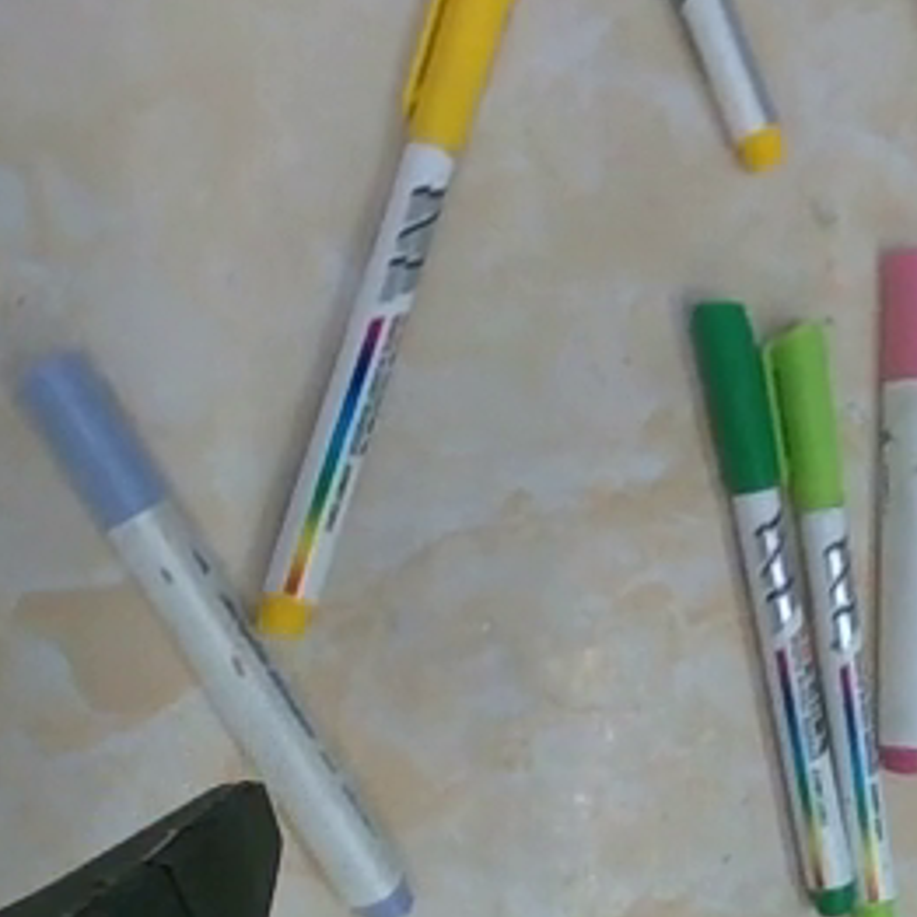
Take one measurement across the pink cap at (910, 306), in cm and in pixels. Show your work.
Physical span ≈ 3.1 cm
Edges: (910, 246), (910, 379)
Apparent span = 379 - 246 = 133 px
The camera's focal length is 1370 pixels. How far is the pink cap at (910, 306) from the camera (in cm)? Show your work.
Distance from the camera = focal length * physical span / apparent span = 1370 * 3.1 / 133 = 31.9 cm
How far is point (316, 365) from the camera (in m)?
0.266
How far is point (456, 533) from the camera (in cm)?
28.0
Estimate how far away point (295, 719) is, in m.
0.264
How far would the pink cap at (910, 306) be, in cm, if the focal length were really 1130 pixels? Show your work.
Distance from the camera = focal length * physical span / apparent span = 1130 * 3.1 / 133 = 26.3 cm
